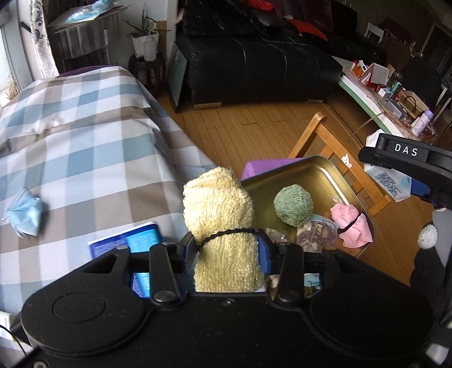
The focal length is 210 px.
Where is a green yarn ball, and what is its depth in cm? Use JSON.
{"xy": [294, 205], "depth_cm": 29.7}
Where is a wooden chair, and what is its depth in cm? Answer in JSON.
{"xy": [316, 133], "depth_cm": 40.0}
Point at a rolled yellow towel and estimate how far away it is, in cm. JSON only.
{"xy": [223, 226], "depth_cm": 12.6}
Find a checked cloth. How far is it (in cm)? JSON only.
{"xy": [85, 127], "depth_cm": 37.2}
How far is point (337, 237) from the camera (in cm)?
30.0
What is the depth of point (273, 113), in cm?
114.2
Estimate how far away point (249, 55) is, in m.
0.86
